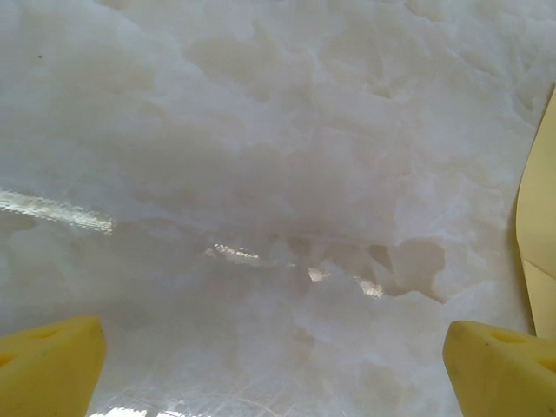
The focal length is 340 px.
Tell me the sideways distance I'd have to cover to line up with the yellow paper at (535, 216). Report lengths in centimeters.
13 centimeters to the right
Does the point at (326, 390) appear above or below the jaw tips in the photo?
below
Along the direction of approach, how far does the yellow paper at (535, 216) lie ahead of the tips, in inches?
3 inches
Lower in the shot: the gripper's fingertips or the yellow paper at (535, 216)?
the gripper's fingertips
